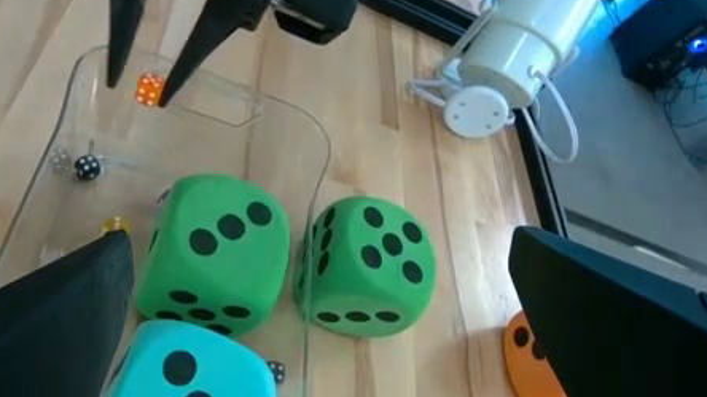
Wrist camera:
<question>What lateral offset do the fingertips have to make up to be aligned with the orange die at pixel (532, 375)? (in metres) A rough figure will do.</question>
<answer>Should be 0.19 metres to the right.</answer>
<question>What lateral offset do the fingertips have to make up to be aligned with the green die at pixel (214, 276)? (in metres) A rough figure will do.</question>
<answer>Should be 0.05 metres to the left.</answer>
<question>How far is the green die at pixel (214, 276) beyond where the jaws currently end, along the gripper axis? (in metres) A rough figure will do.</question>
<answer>Roughly 0.15 metres.</answer>
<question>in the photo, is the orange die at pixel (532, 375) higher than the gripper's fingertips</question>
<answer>No.</answer>
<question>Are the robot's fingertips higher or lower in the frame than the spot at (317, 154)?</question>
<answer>In the frame, the robot's fingertips appear lower than the spot at (317, 154).</answer>
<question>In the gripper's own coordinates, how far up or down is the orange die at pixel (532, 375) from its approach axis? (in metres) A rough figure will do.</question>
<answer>Just 0.24 metres down.</answer>
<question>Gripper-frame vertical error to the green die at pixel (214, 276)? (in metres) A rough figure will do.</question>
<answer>Move 0.10 metres down.</answer>
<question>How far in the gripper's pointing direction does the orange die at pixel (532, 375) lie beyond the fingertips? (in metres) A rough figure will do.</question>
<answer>Around 0.24 metres to go.</answer>
